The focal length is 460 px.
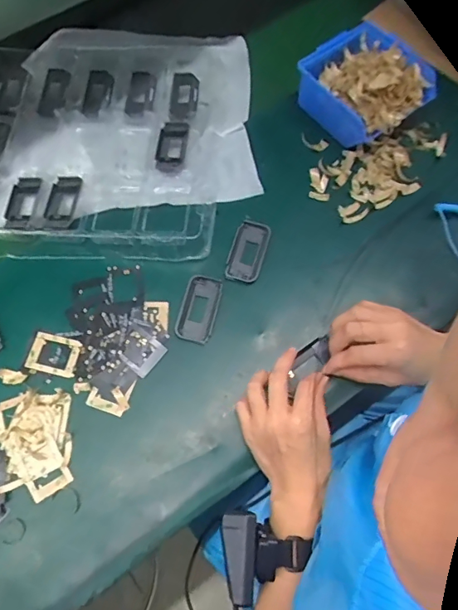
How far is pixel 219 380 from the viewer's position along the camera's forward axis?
49.3 cm

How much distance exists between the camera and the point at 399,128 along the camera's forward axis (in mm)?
577

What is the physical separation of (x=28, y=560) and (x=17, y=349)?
205 millimetres

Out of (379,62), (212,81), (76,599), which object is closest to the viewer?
(76,599)

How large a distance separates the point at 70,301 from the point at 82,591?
284mm

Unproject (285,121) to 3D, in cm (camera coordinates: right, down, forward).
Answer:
(7.2, -23.3, 58.9)

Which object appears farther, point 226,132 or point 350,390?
point 226,132

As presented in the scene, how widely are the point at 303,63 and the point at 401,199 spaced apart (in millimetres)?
204

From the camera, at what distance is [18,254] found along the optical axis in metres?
0.542

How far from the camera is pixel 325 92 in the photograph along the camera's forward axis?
56.3 centimetres

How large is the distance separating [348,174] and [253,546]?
0.427 metres

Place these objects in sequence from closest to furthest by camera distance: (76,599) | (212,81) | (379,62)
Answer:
(76,599)
(379,62)
(212,81)

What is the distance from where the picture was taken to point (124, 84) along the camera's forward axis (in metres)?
0.641

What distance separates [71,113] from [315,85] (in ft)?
1.037

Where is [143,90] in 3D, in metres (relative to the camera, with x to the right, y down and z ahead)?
(-0.113, -0.285, 0.618)

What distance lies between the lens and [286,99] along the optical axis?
61.6 cm

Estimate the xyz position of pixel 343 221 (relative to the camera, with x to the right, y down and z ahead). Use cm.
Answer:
(13.8, -10.0, 55.6)

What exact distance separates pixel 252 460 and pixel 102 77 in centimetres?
53.6

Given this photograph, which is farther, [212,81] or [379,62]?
[212,81]

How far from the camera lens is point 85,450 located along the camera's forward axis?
46.1 centimetres

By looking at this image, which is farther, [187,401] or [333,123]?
[333,123]

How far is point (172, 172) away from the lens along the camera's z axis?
56.9 cm

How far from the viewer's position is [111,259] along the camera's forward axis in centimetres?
53.8
